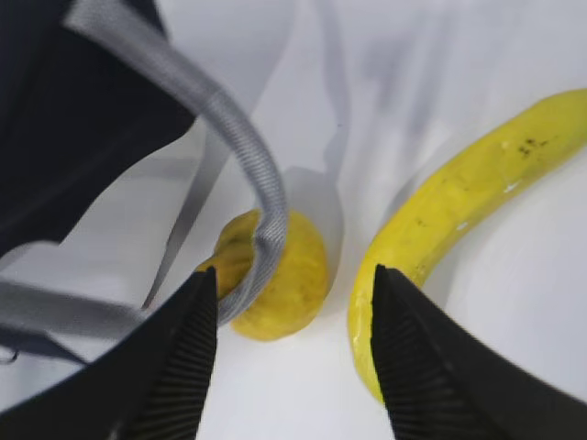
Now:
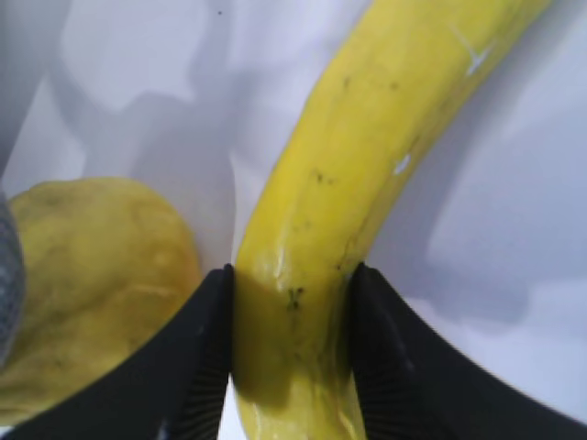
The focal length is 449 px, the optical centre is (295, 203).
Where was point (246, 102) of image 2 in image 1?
[417, 121]
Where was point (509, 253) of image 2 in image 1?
[553, 221]
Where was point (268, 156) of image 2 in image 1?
[425, 152]
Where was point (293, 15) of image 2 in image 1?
[455, 80]
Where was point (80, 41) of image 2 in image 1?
[321, 72]
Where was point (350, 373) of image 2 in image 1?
moved
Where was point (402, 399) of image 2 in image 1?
on the gripper
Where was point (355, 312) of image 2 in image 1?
on the gripper
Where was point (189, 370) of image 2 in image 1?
on the gripper
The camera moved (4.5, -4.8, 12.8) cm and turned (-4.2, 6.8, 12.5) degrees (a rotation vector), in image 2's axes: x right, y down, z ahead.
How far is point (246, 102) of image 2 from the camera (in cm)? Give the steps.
Same point in image 1: (417, 121)
Lens distortion: small
Corrected for the turn = (417, 121) rotated by (4.2, -6.8, -12.5) degrees = (339, 70)
Disparity in x = 339 - 246 = 93 px
Pixels from centre = 339 - 295 = 44 px
Depth = (focal length * move right - pixels from centre * move ahead) / disparity = (449 * 4.5 - 44 * 12.8) / 93 = (2020.5 - 563.2) / 93 = 1457.3 / 93 = 15.7 cm
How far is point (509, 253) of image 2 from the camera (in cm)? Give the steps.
Same point in image 1: (553, 221)
Lens distortion: small
Corrected for the turn = (553, 221) rotated by (4.2, -6.8, -12.5) degrees = (482, 141)
Disparity in y = 141 - 253 = -112 px
Pixels from centre = 141 - 203 = -62 px
Depth = (focal length * move down - pixels from centre * move ahead) / disparity = (449 * (-4.8) - (-62) * 12.8) / (-112) = (-2155.2 - (-793.6)) / (-112) = -1361.6 / (-112) = 12.2 cm
